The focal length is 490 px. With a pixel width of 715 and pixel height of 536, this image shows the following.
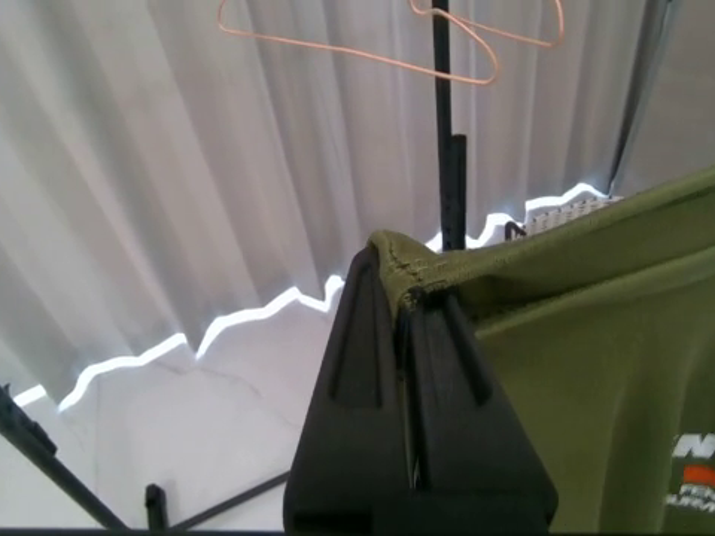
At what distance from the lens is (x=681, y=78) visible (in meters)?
1.33

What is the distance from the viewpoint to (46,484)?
120.0 centimetres

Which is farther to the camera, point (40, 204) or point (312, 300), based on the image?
point (312, 300)

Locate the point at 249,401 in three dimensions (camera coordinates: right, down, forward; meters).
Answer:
(-0.296, 0.368, 1.322)

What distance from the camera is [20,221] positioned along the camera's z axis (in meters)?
1.14

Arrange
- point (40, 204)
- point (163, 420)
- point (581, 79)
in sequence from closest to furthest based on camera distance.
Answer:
point (40, 204) < point (163, 420) < point (581, 79)

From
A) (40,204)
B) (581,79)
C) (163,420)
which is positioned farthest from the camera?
(581,79)

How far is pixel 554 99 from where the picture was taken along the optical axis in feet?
5.18

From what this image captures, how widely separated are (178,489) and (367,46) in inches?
47.39

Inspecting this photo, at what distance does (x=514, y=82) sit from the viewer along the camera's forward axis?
1.48 metres

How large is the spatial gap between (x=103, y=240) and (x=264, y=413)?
0.62 metres

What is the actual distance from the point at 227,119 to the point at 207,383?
0.74 meters

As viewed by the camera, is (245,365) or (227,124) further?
(245,365)

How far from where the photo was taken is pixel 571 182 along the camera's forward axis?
72.24 inches

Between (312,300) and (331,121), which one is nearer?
(331,121)

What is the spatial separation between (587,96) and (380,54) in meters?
0.80

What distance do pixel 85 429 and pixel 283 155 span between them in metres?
0.94

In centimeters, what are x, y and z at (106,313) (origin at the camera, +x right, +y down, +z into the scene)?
(-72.3, 13.2, 137.4)

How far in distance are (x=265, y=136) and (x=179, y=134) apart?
21.6cm

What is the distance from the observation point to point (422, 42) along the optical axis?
1.30 metres

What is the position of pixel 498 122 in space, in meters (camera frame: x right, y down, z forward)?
(0.447, -0.460, 1.541)

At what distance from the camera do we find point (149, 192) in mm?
1234

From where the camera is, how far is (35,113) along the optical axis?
1.03 m
